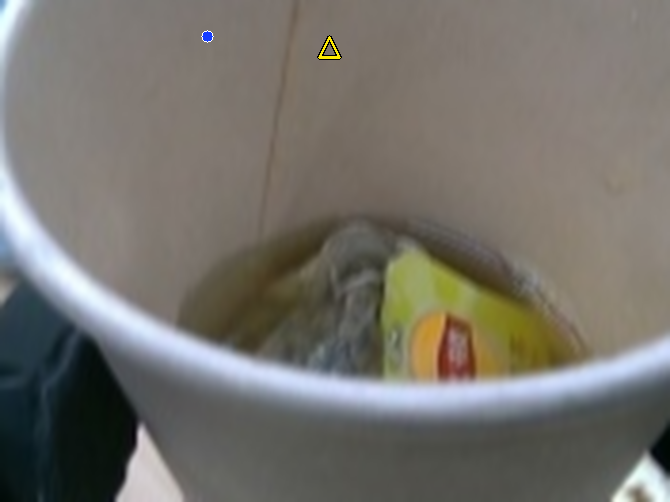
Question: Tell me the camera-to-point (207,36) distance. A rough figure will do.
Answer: 4 in

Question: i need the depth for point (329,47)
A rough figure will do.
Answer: 4 in

